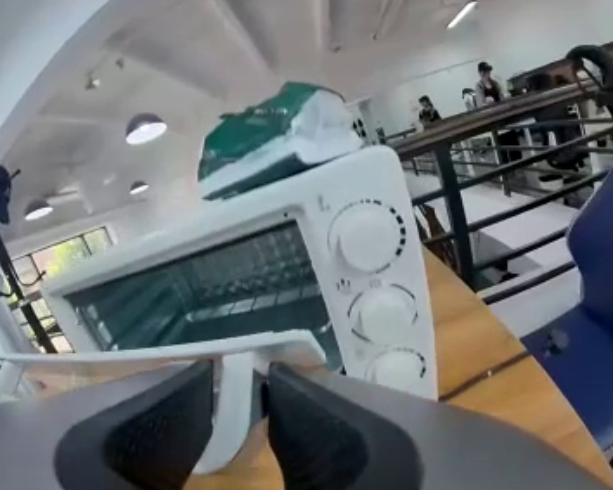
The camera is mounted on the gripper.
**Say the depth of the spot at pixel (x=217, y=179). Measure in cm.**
23.0 cm

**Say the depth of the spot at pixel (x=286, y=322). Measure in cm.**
39.0 cm

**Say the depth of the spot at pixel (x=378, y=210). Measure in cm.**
17.8 cm

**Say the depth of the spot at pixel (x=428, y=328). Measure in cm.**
21.0 cm

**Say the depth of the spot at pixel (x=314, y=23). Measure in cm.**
413.4 cm

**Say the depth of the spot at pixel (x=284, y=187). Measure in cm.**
18.0 cm

